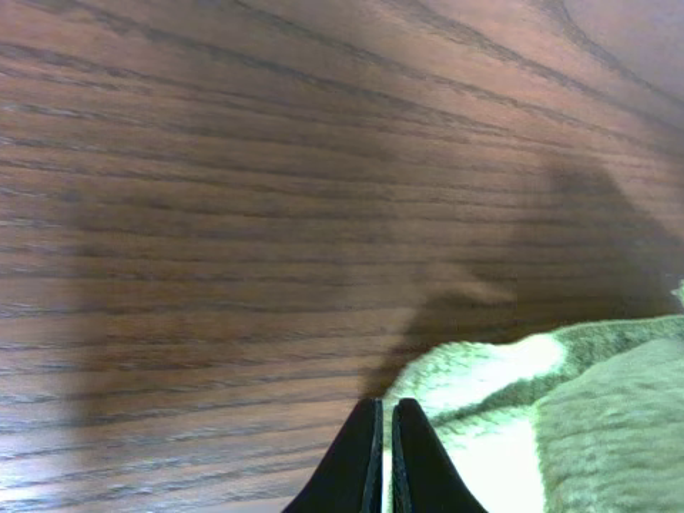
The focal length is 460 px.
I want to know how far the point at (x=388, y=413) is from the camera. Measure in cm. Around 13.1 centimetres.
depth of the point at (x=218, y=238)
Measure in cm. Around 11.6 centimetres.
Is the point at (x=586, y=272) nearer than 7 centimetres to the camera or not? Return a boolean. False
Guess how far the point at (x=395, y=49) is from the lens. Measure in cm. Around 13.5 centimetres.
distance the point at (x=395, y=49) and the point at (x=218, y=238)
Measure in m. Around 0.075 metres.
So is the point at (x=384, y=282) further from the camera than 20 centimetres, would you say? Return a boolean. False
